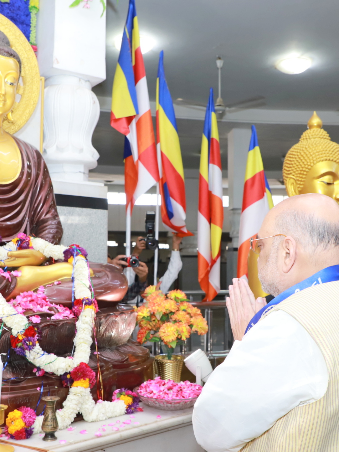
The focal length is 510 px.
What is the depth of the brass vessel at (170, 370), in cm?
278.7
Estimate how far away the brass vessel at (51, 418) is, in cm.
196.7
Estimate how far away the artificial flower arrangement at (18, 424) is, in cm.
197.4
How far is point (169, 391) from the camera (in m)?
2.412
